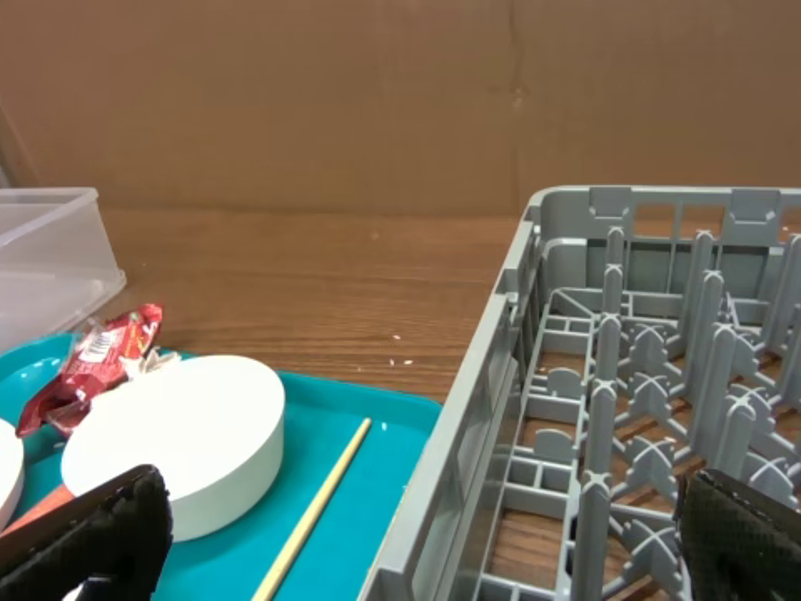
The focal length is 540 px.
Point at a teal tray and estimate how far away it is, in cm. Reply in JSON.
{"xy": [216, 565], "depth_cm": 27.6}
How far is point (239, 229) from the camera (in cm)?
69.3
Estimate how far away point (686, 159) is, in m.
0.543
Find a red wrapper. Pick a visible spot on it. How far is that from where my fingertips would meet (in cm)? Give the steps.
Where the fingertips would meet: pixel (423, 496), depth ≈ 9.5 cm
Red wrapper: pixel (119, 341), depth ≈ 42.4 cm
Ahead = object depth - fingertip depth = 42.4 - 9.5 = 32.9 cm
Right of the fingertips ≈ -24.0 cm
Down from the fingertips ≈ 0.0 cm
Straight-line distance = sqrt(ahead^2 + right^2 + down^2) = sqrt(32.9^2 + (-24.0)^2 + 0.0^2) = 40.7 cm
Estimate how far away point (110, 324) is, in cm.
44.0
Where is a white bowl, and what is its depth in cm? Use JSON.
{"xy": [189, 419], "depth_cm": 30.7}
